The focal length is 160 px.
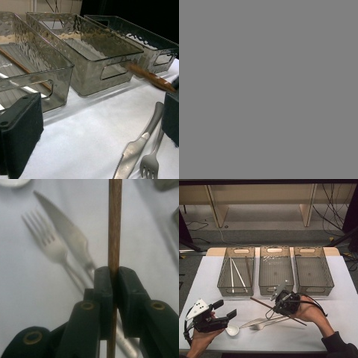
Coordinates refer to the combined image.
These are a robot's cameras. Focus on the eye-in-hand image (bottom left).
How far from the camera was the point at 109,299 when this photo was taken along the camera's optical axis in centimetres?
7.0

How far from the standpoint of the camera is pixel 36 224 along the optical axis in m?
0.199

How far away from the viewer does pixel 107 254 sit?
7.52 inches

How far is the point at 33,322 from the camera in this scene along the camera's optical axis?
177 mm

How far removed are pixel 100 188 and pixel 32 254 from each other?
0.120 metres

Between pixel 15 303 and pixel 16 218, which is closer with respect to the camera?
pixel 15 303

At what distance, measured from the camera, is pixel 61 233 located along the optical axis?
19.6 cm

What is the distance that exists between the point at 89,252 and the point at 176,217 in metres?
0.116

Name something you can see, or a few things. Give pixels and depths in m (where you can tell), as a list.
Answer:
- brown chopstick (114, 223): 0.083 m
- white spoon (11, 181)
- knife (68, 231): 0.197 m
- fork (49, 247): 0.192 m

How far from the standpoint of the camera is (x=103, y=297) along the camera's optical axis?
0.070 meters

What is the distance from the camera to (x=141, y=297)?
71 mm

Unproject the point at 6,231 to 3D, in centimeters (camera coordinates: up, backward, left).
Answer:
(4.4, -19.8, 9.9)

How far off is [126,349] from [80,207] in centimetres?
17.4

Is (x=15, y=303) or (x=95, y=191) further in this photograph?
(x=95, y=191)

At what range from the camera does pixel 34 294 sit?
18.2 cm

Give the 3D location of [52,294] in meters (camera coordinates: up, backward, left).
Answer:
(-0.029, -0.182, 0.040)

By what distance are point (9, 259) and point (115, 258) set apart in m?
0.148
